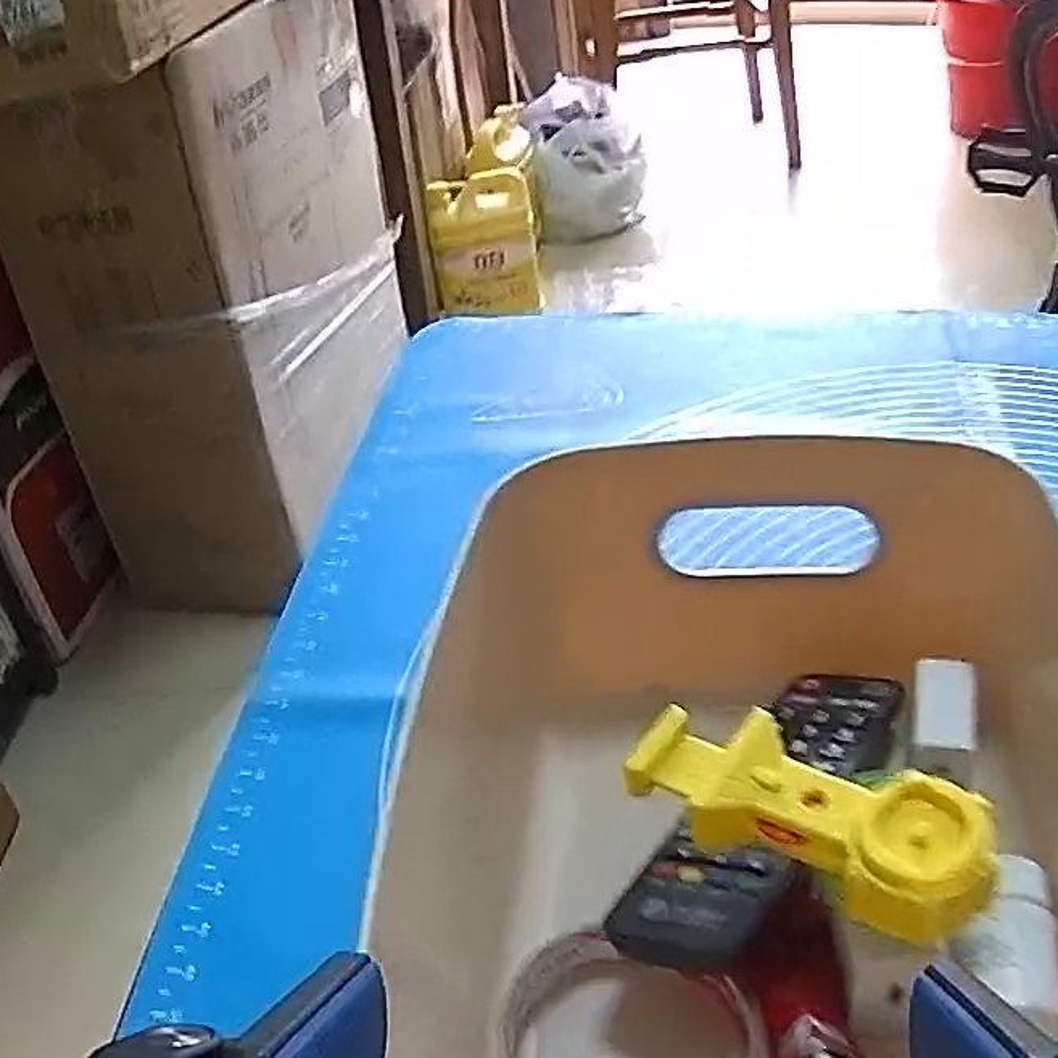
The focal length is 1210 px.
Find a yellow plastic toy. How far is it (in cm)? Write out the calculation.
Pixel: (823, 820)
Opposite edges: (635, 746), (997, 891)
Apparent span = √((997 - 635)² + (891 - 746)²) = 390 px
Actual span ≈ 11.9 cm
Distance from the camera = focal length × actual span / apparent span = 1210 × 11.9 / 390 = 36.9 cm
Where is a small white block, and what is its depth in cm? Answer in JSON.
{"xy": [947, 699], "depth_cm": 44.0}
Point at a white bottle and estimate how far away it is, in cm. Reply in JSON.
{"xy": [1024, 949], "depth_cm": 36.0}
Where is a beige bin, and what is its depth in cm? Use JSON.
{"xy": [440, 804], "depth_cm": 36.4}
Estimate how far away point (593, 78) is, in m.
1.94
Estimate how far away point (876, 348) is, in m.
0.70
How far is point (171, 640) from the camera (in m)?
1.27
